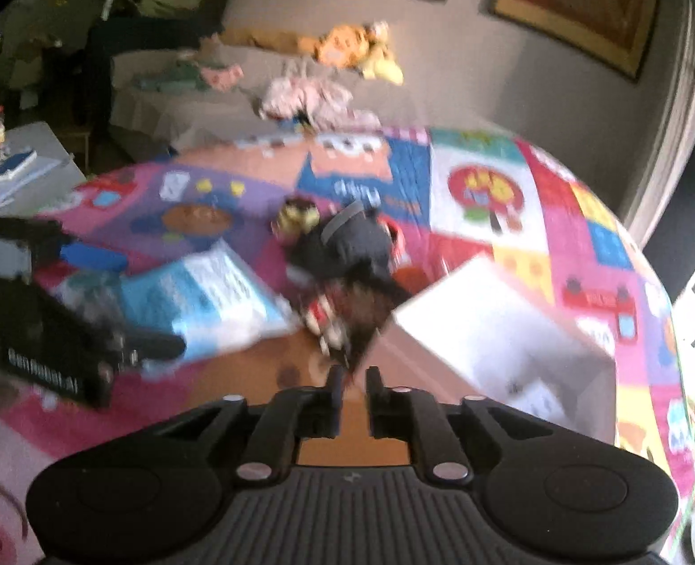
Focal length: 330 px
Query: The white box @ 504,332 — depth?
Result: 12.2 inches
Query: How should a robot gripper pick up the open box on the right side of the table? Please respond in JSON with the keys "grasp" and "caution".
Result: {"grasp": "Pinch one of the upright side walls near its rim, with one finger inside and one outside.", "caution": "Use gentle force to avoid bending the wall, and keep the box level so that its contents do not fall out."}
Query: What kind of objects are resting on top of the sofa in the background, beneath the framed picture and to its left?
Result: Orange and yellow plush toys
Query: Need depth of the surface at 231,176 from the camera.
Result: 16.2 inches
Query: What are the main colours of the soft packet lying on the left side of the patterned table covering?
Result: Light blue and white
